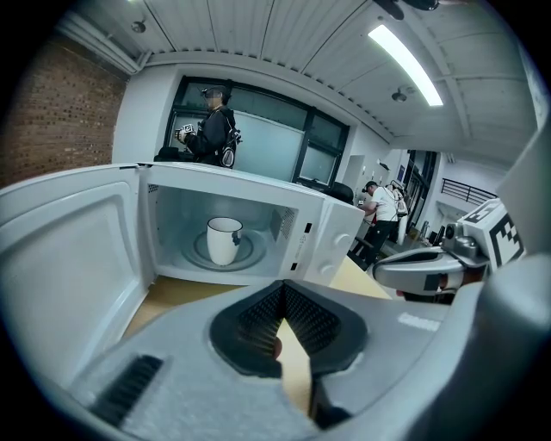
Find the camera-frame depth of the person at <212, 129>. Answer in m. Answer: ~0.820 m
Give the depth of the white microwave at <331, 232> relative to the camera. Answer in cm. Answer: ~23.5 cm
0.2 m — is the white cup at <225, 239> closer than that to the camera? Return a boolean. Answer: false
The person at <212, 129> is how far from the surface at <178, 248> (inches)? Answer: ~38.5 in
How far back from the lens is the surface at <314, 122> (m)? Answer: ~2.121 m
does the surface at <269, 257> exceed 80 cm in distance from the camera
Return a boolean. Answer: false
